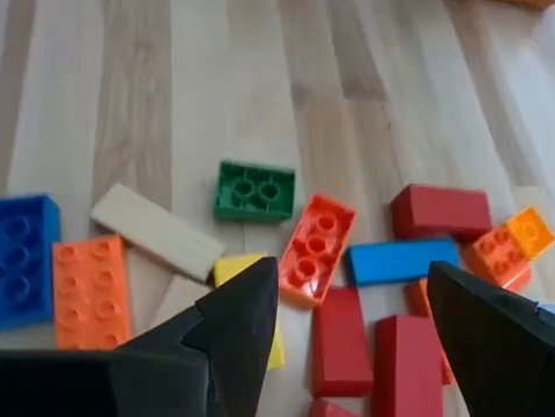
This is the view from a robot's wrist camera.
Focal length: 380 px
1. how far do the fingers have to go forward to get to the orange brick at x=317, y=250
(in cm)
11.0 cm.
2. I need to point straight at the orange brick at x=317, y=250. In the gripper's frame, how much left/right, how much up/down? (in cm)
1.4 cm to the left, 4.7 cm down.
